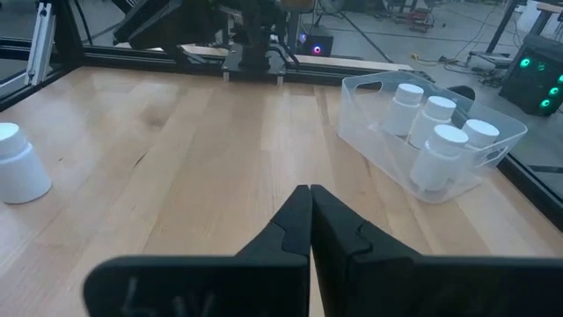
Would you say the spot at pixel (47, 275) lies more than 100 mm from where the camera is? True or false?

true

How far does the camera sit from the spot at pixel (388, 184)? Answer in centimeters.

about 36 cm

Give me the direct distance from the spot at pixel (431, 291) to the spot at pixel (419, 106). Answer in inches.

about 17 in

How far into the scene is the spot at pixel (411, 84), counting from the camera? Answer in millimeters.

about 426 mm

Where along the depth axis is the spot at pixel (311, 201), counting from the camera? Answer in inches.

about 4 in

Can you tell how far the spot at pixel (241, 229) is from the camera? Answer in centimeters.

about 28 cm

